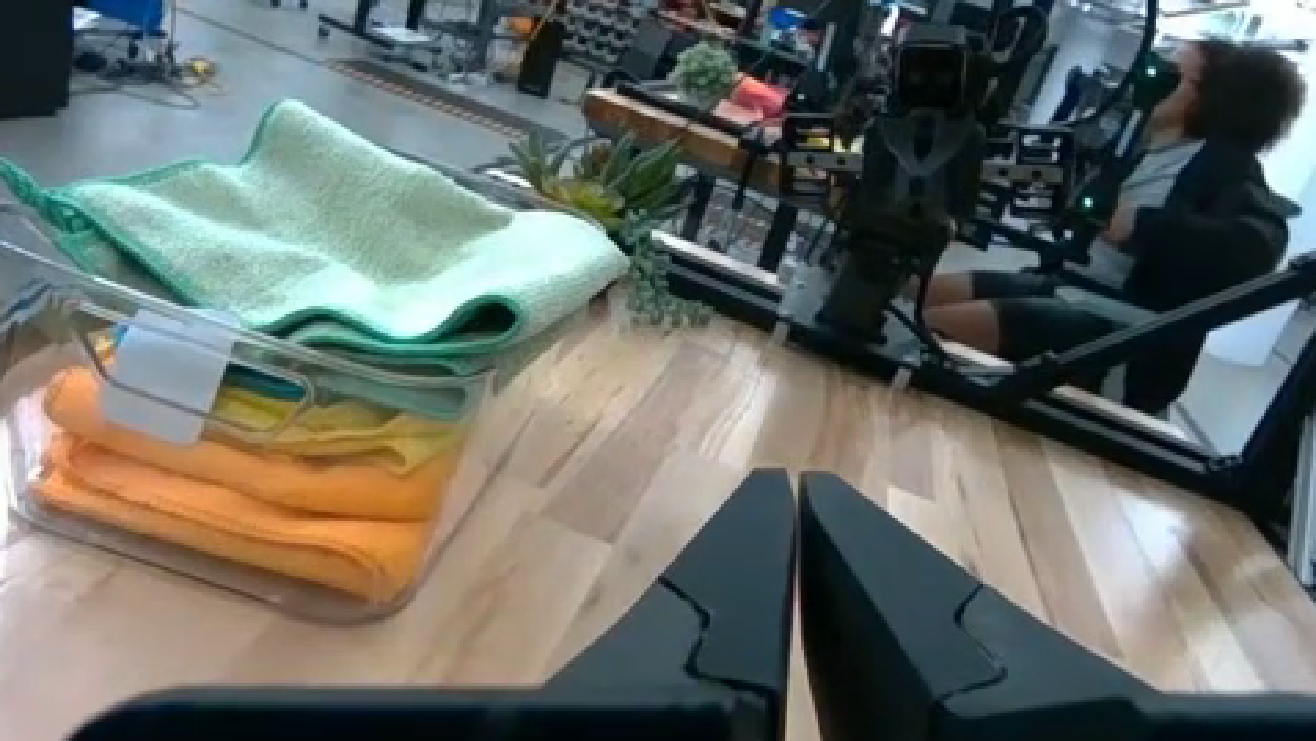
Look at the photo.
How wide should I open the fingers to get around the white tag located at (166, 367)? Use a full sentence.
A grasp on the white tag located at (166, 367) requires a jaw opening of about 0.034 m.

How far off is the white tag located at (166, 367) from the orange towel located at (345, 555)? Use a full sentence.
The 3D distance between the orange towel located at (345, 555) and the white tag located at (166, 367) comes to 0.086 m.

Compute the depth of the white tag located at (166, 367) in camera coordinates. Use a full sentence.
From the viewpoint of this photo, the white tag located at (166, 367) is 0.284 m away.

